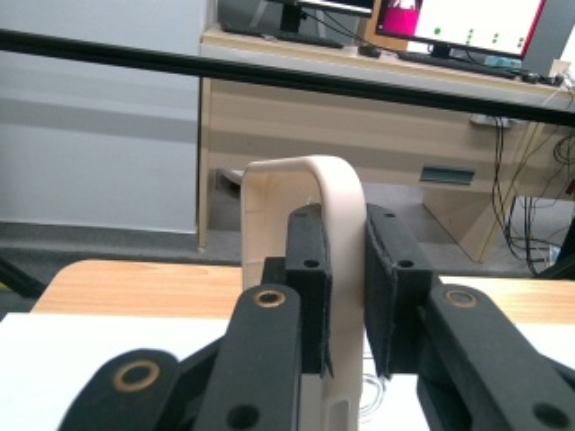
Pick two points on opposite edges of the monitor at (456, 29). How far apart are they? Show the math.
True size ~ 62.8 cm
Opposite edges: (376, 29), (534, 29)
Size in pixels = 534 - 376 = 158 px
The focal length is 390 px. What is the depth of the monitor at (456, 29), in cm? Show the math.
Depth = focal length * true size / size in pixels = 390 * 62.8 / 158 = 155.0 cm
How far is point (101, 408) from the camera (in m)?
0.051
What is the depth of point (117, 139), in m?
1.219
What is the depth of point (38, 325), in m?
0.267
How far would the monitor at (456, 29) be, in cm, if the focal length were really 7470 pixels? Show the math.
Depth = focal length * true size / size in pixels = 7470 * 62.8 / 158 = 2969.1 cm
